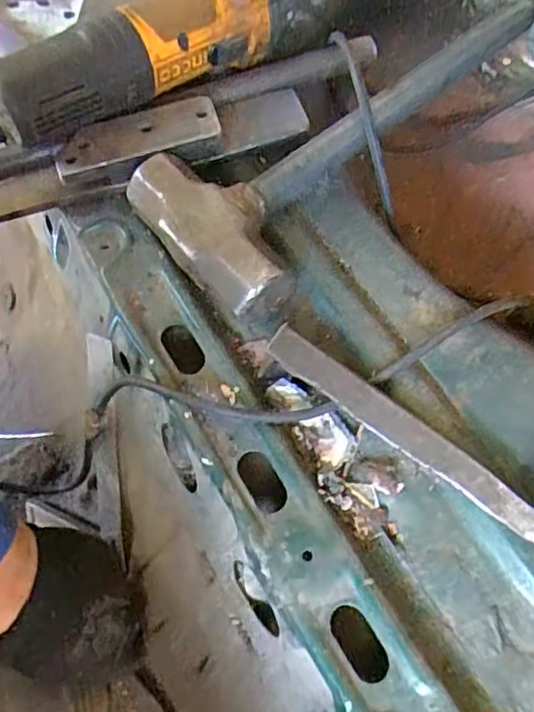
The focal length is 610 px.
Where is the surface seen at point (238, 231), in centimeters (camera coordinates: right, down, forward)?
(-1.8, -7.8, 38.2)

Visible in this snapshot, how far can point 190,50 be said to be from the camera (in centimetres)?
42.0

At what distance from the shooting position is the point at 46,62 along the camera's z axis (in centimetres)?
38.6

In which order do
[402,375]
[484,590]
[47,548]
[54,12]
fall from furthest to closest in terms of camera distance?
[54,12] → [47,548] → [402,375] → [484,590]

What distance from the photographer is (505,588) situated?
328mm

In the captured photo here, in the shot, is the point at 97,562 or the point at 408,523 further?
the point at 97,562

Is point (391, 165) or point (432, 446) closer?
point (432, 446)

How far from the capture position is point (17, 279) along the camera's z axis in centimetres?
60.6

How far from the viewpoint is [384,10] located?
0.696 m

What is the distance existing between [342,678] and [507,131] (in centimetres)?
54.2

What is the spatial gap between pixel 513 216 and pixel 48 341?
17.98 inches

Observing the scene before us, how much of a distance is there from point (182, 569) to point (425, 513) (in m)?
0.197

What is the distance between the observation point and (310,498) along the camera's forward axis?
0.344 metres

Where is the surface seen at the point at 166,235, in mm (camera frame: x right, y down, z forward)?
(-64, -78, 391)

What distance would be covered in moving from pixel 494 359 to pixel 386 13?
20.37 inches

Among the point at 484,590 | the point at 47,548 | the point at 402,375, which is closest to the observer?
the point at 484,590

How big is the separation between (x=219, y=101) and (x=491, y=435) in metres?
0.306

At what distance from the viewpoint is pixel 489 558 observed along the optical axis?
334 millimetres

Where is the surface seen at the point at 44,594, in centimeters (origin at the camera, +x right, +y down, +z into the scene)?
(-16.8, 18.1, 47.2)

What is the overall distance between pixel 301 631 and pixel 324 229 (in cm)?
25.5

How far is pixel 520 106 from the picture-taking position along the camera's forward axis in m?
0.625

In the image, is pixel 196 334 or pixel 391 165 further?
pixel 391 165

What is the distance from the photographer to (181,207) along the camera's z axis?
1.289ft
